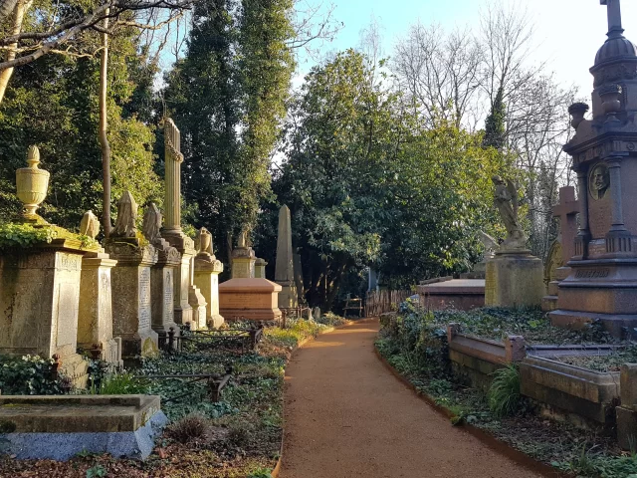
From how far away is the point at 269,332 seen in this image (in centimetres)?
1423

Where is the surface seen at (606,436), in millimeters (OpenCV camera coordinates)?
(2605, 1785, 4715)

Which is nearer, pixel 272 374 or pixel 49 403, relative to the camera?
pixel 49 403

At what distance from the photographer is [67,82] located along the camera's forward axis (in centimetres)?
1759

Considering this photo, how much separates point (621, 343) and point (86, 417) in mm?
6742

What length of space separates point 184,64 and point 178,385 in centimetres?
1918

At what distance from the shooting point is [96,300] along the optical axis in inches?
300

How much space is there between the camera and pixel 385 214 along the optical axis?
23.8m

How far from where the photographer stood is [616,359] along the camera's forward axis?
6.02m

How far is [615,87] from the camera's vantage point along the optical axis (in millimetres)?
8890

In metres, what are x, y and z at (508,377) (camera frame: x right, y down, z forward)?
(2.20, 1.61, 6.06)

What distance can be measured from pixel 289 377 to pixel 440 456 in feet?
15.0

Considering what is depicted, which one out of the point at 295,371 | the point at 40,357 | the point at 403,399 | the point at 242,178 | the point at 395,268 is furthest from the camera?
the point at 395,268

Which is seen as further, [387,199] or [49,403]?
[387,199]

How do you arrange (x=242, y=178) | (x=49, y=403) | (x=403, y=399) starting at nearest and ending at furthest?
(x=49, y=403)
(x=403, y=399)
(x=242, y=178)

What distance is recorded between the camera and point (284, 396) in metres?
7.88

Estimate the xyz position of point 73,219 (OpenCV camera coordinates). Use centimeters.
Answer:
(-817, -65, 1738)

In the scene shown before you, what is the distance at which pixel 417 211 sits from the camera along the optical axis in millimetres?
24406

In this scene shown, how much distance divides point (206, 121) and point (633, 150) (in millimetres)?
17937

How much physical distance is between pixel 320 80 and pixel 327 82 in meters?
0.33

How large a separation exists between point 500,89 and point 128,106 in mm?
21657

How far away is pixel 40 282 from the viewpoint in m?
6.37

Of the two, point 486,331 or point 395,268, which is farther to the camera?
point 395,268
